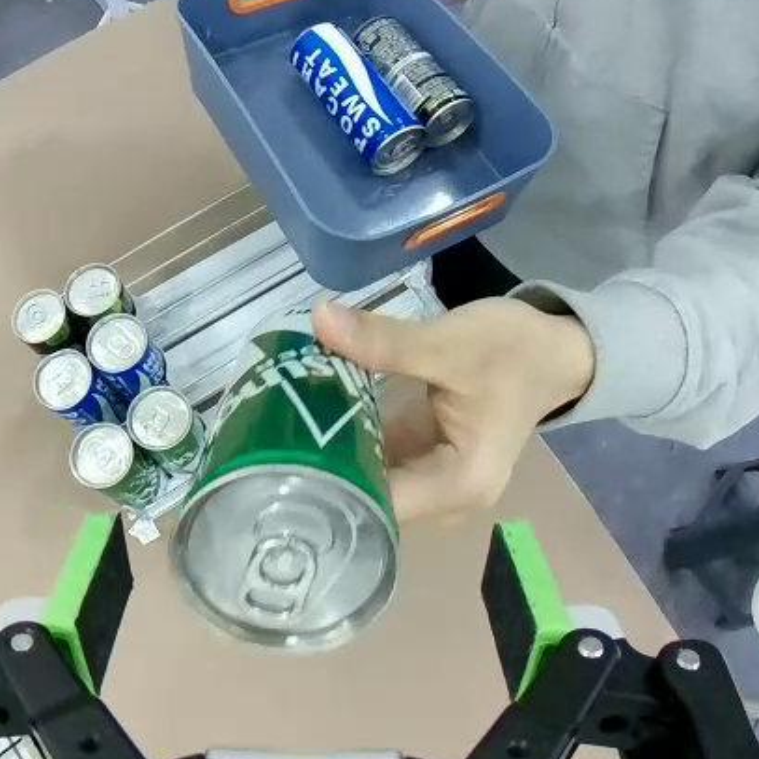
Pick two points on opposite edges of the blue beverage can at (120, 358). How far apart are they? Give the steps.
Real size ~ 4.9 cm
Edge pixels: (100, 372), (150, 340)
Apparent size = sqrt((150 - 100)**2 + (372 - 340)**2) = 59 px
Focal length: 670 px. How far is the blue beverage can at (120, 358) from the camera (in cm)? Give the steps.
Depth = focal length * real size / apparent size = 670 * 4.9 / 59 = 55.6 cm
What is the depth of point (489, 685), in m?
0.551
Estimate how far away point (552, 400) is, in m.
0.283
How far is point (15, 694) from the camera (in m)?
0.087
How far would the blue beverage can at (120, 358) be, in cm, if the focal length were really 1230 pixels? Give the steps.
Depth = focal length * real size / apparent size = 1230 * 4.9 / 59 = 102.2 cm
